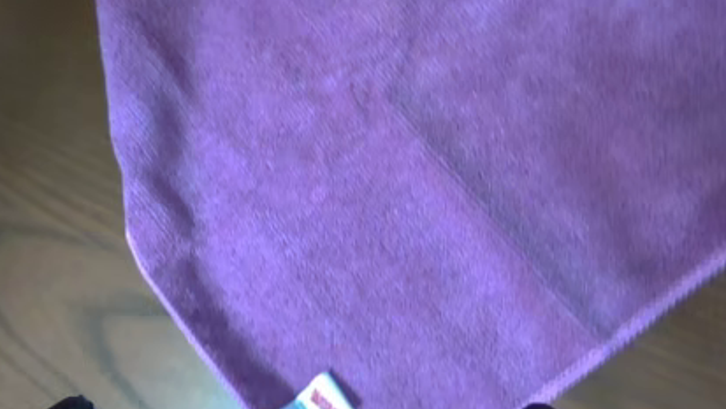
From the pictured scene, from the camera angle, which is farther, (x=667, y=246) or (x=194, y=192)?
(x=194, y=192)

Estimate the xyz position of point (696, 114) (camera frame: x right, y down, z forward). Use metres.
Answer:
(0.117, -0.031, 0.215)

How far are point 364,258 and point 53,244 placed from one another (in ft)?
0.598

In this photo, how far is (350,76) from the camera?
10.17 inches

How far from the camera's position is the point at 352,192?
0.251 m

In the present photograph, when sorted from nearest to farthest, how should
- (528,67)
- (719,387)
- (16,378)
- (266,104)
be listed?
(719,387) → (528,67) → (266,104) → (16,378)

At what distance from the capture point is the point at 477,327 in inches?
9.01

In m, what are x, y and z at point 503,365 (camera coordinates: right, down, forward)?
(0.054, 0.063, 0.224)

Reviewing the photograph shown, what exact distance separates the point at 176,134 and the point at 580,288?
0.632 feet

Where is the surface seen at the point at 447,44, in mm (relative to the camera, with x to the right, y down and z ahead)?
(34, -66, 246)

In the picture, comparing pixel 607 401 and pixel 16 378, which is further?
pixel 16 378

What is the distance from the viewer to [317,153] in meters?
0.259

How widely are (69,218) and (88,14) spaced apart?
11.6cm

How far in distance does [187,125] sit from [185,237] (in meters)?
0.055

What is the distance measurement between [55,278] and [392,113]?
206 millimetres

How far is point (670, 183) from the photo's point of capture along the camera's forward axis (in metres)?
0.215

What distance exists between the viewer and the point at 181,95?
0.277m

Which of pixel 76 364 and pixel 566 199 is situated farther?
pixel 76 364

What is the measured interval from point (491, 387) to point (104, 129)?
0.766 ft

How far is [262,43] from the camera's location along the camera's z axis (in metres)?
0.273

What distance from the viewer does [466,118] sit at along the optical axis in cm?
24.0

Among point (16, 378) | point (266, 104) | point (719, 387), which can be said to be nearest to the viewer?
point (719, 387)

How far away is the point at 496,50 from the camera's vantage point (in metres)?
0.240
